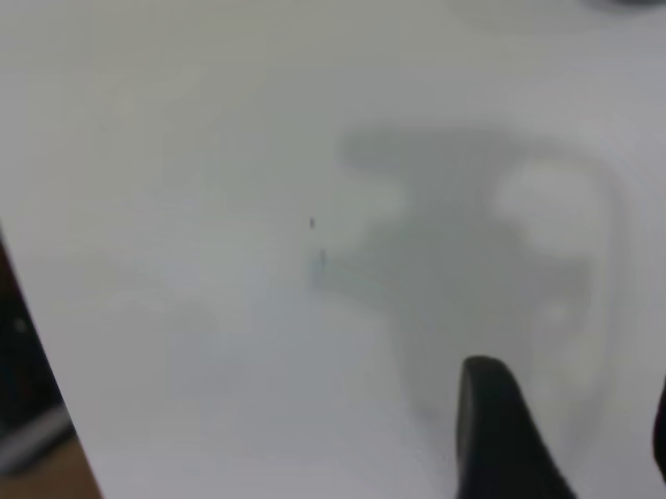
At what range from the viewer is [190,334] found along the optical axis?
44.1 centimetres

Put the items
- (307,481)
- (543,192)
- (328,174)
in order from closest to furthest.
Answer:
(543,192), (328,174), (307,481)

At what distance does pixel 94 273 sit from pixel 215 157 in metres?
0.124

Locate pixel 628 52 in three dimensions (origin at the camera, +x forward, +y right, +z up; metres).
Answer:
(0.359, 0.160, 0.114)

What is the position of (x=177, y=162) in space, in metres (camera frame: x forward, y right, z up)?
(0.428, -0.109, 0.063)

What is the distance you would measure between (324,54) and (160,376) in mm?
247

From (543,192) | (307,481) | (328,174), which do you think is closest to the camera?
(543,192)

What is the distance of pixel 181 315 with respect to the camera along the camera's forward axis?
441mm

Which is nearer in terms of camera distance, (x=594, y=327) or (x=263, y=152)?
(x=594, y=327)

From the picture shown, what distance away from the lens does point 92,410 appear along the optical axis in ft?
1.536

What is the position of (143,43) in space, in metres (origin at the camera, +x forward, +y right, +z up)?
(0.424, -0.130, 0.141)

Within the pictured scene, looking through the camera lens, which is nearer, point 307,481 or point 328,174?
point 328,174

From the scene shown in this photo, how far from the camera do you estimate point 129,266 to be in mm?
445

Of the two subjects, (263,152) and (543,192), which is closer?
(543,192)

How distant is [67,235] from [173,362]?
0.117 metres

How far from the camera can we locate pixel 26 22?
442mm

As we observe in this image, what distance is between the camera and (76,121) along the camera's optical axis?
0.441m

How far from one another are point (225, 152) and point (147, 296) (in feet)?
0.382

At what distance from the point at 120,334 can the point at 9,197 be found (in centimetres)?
12.7

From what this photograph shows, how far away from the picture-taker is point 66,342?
0.465 metres

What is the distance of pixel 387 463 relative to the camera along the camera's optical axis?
0.421 meters

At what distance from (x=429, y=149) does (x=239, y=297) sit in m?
0.159

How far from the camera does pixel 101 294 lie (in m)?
0.453
